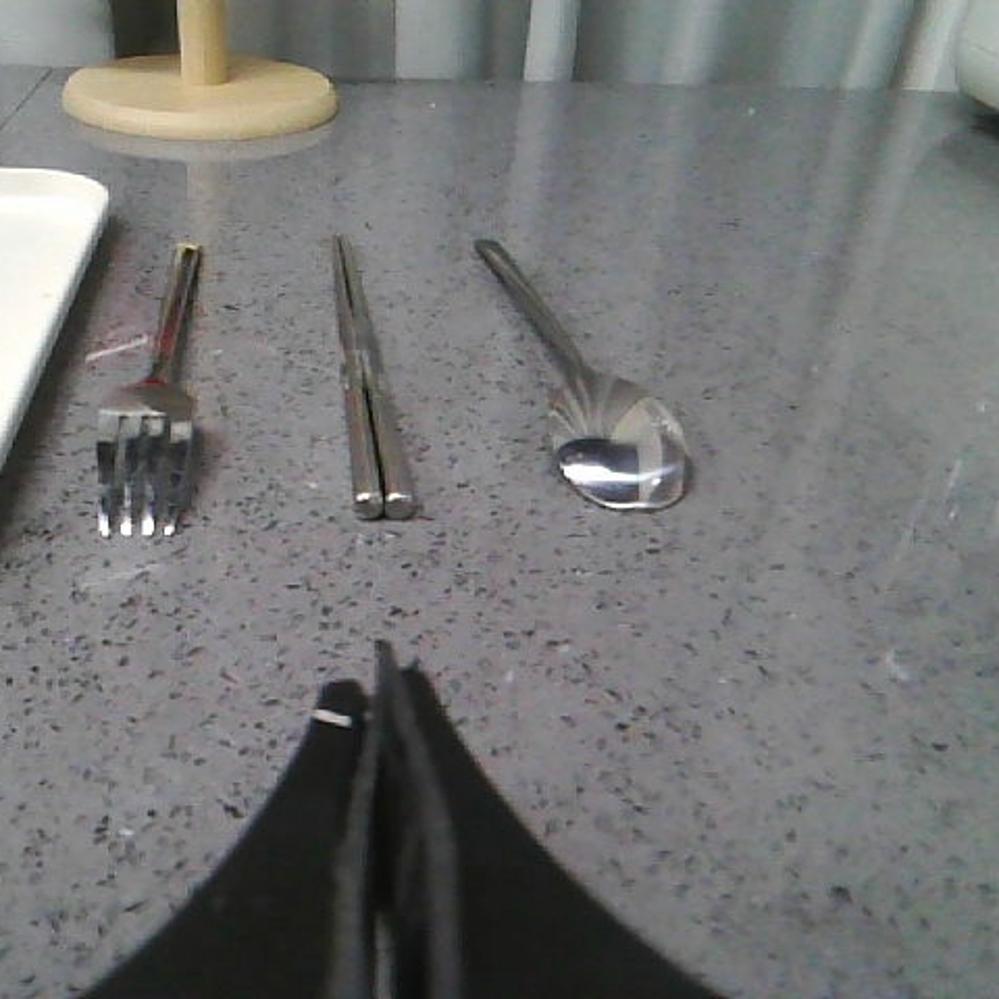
Switching this landscape shot to portrait by rotating it 90 degrees to the right, is the spoon at pixel [587, 388] above or below the fork at pixel [152, 408]?
(A) above
(B) below
Answer: (B)
To list the chopsticks at pixel [369, 388] ahead of the fork at pixel [152, 408] when naming things across the image from one edge to the other, which edge, left or right, do you begin at?
(A) left
(B) right
Answer: (B)
To bring the chopsticks at pixel [369, 388] horizontally closer to the spoon at pixel [587, 388], is moving it rightward in the image the wrong way?
(A) yes
(B) no
Answer: (B)
